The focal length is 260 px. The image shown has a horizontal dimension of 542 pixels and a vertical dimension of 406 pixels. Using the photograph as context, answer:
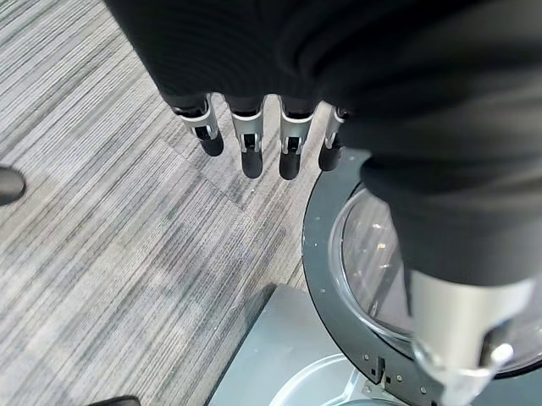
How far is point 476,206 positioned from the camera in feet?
0.178

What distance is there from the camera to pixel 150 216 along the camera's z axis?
0.496 metres

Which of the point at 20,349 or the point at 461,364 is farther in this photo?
the point at 20,349

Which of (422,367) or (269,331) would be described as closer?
(422,367)

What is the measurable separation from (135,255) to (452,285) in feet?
1.698

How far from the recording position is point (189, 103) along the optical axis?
0.097 m

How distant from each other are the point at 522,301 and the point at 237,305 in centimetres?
61.0

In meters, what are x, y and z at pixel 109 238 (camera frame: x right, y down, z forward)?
(-0.287, 0.036, 0.458)

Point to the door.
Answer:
(373,279)

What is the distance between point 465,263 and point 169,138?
0.537 meters

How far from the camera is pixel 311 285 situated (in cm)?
47.1

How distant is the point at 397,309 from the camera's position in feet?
1.177

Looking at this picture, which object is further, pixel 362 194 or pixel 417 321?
pixel 362 194

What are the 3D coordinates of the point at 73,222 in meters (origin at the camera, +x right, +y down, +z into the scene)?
(-0.325, 0.008, 0.426)

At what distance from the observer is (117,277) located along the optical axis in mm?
468

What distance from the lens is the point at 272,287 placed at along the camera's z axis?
0.689 m

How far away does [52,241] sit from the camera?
41.0 cm

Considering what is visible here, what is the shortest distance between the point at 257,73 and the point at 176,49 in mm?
20
